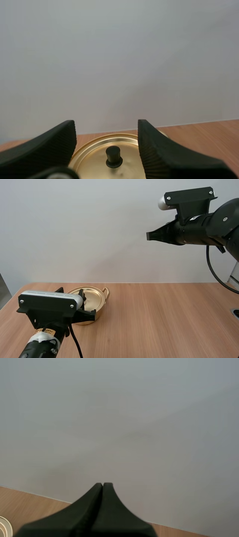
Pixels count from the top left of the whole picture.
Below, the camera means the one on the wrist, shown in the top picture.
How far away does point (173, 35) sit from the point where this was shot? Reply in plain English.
I'd say 14.8 inches.
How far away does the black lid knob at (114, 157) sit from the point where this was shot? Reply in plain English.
I'd say 8.9 inches.
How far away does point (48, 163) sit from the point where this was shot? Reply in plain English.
I'd say 3.1 inches.
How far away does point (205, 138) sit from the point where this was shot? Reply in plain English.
I'd say 14.9 inches.
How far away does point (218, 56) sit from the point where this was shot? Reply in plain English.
I'd say 15.9 inches.
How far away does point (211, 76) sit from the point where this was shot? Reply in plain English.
I'd say 16.6 inches.
